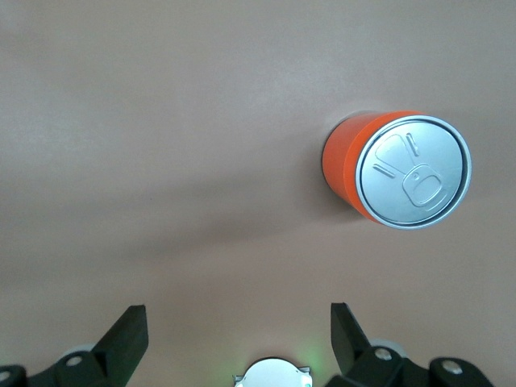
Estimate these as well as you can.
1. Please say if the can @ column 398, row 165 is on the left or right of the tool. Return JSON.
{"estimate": "right"}
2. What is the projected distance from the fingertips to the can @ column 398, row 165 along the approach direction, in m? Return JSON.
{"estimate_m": 0.276}
